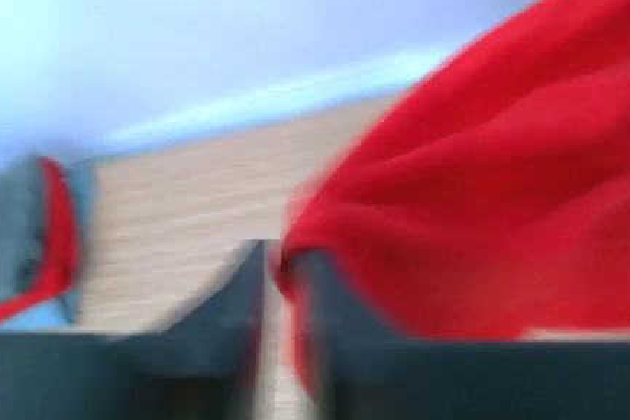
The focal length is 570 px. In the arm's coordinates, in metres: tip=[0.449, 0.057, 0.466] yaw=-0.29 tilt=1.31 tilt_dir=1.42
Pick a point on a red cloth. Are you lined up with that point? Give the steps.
Red cloth: pixel (514, 161)
Spot straight below the gripper: (509, 369)
Gap right in the picture ≈ 0.056 m
Gap up in the picture ≈ 0.044 m
Picture right, in the arm's axes = (cos(yaw), sin(yaw)) = (cos(-0.29), sin(-0.29)) = (0.958, -0.286)
Picture up, in the arm's axes = (-sin(yaw), cos(yaw)) = (0.286, 0.958)
Move = gap right × picture right + gap up × picture up = 0.056 × (0.958, -0.286) + 0.044 × (0.286, 0.958) = (0.066, 0.026) m
New position = tip + move = (0.449, 0.057) + (0.066, 0.026) = (0.515, 0.083) m
Length of the move = √(0.066² + 0.026²) = 0.071 m
Lined up (within 0.02 m)? 0.071 ≥ 0.02, so no
